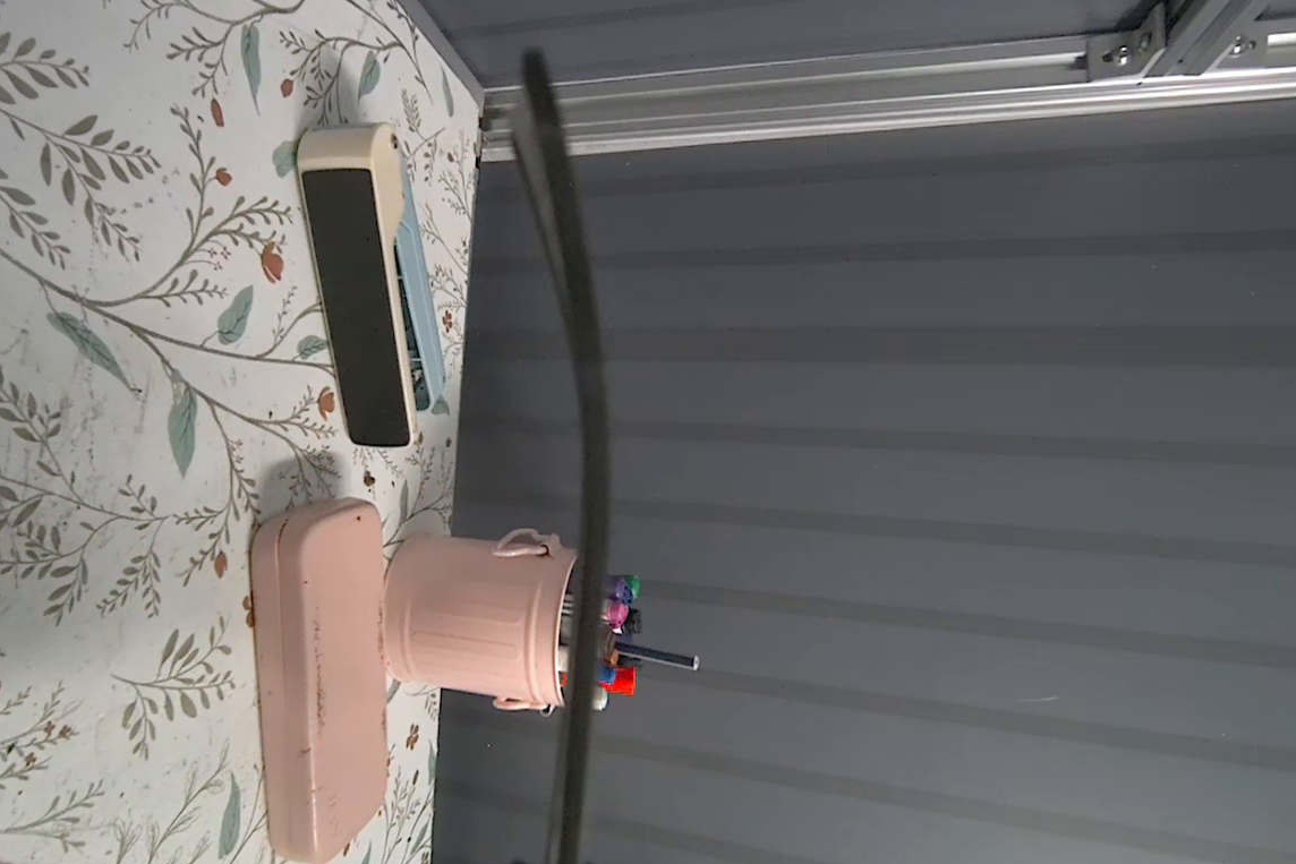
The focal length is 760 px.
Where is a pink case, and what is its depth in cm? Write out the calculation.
Pixel: (320, 548)
Edges: (314, 506), (333, 856)
Apparent size = sqrt((333 - 314)^2 + (856 - 506)^2) = 351 px
Real size: about 16.6 cm
Depth = focal length * real size / apparent size = 760 * 16.6 / 351 = 35.9 cm
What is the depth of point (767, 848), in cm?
54.1
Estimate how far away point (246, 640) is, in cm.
35.4
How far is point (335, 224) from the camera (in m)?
0.371
